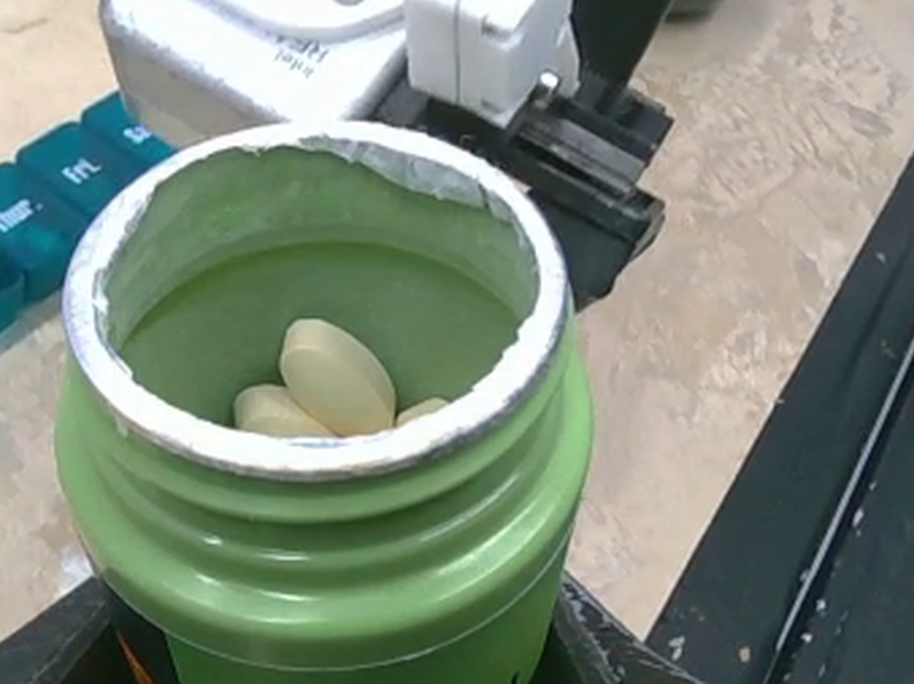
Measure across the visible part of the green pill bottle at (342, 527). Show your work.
Actual size ≈ 4.2 cm
Edges: (79, 527), (571, 527)
Size in the image = 571 − 79 = 492 px
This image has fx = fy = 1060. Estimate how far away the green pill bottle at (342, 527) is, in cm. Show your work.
Depth = focal length × actual size ÷ size in the image = 1060 × 4.2 ÷ 492 = 9.0 cm
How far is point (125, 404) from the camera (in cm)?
7.5
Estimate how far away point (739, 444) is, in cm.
37.0
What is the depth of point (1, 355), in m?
0.32
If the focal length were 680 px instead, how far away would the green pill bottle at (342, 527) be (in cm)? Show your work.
Depth = focal length × actual size ÷ size in the image = 680 × 4.2 ÷ 492 = 5.8 cm
